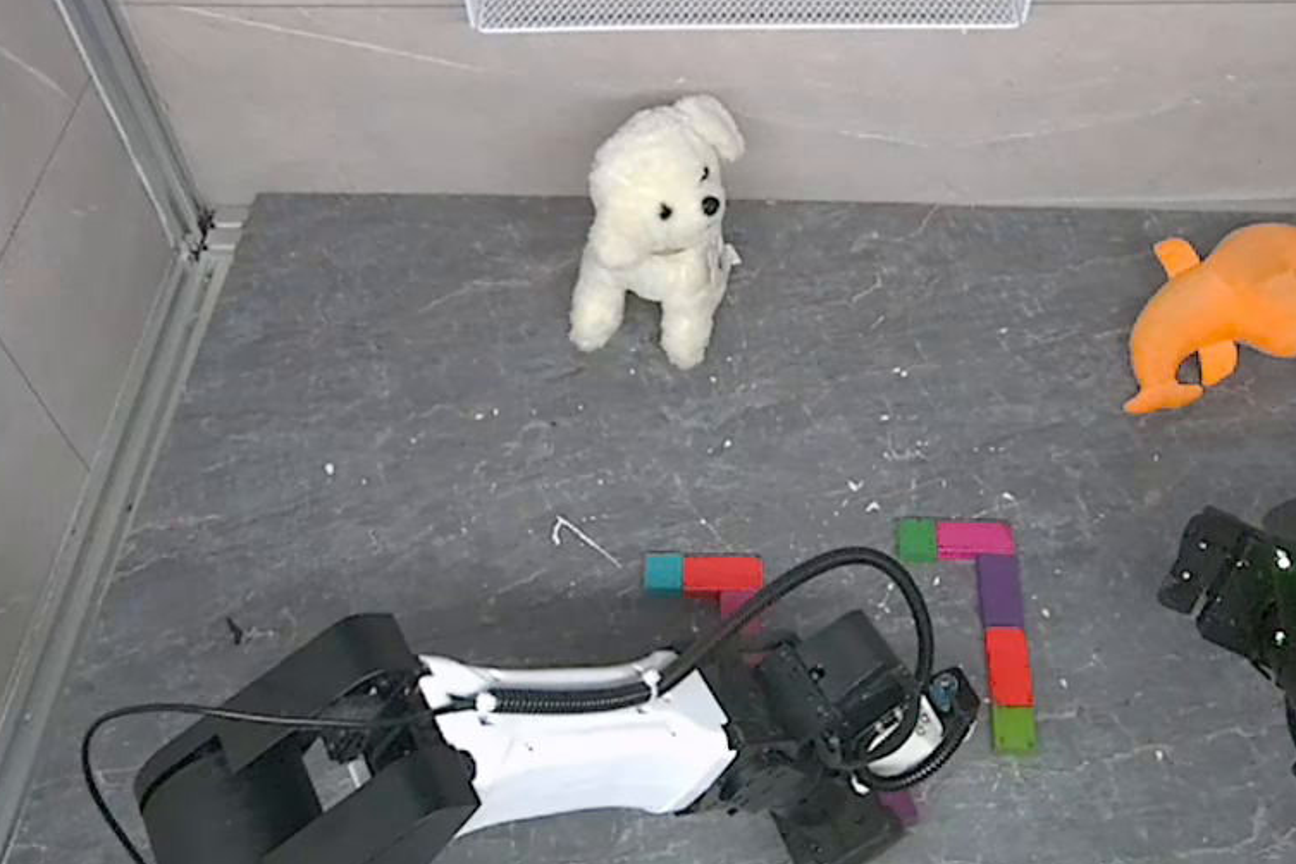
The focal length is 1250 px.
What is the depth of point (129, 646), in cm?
95.3
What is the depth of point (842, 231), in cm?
122.0
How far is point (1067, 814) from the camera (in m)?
0.87
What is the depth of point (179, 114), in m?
1.18
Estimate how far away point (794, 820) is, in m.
0.76
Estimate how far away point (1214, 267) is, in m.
1.11
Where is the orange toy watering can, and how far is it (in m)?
(1279, 290), 1.074 m
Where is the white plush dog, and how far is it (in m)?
(658, 207), 0.985 m
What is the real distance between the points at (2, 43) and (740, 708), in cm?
77.9
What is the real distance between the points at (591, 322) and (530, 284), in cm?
9.9
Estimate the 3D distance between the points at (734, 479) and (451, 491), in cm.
23.3
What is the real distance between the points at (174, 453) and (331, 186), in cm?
31.8
